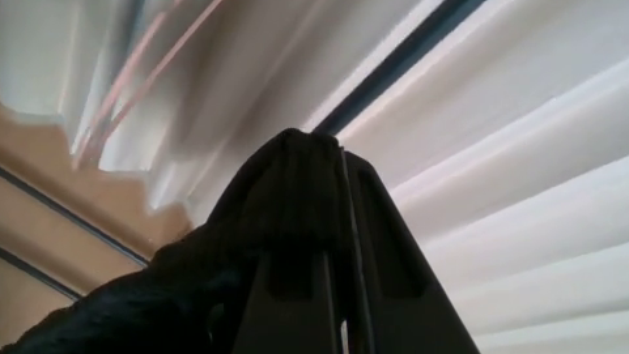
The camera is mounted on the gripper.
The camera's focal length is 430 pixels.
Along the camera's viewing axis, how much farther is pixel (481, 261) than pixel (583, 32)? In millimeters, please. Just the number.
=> 360
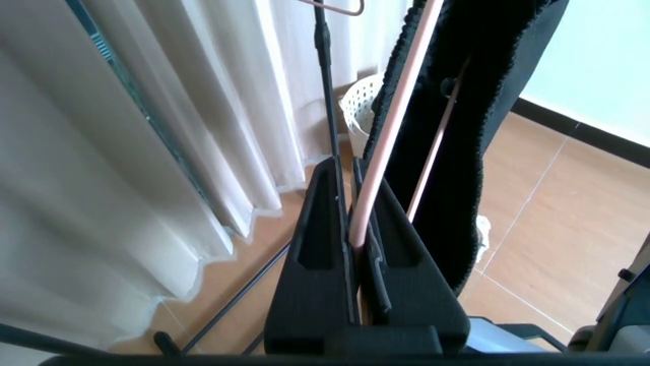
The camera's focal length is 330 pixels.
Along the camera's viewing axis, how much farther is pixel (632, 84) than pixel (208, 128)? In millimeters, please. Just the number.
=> 201
